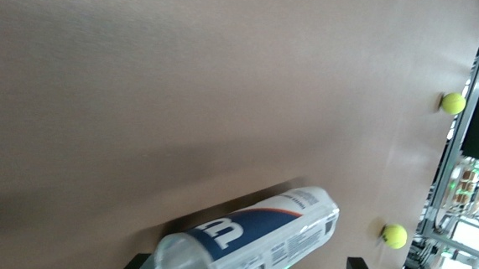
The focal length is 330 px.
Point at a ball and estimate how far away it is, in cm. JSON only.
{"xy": [394, 232], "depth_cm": 92.4}
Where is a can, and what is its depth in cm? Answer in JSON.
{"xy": [211, 265], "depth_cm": 24.0}
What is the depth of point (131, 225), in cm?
24.5
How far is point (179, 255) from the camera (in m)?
0.266
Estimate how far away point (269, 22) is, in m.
0.296
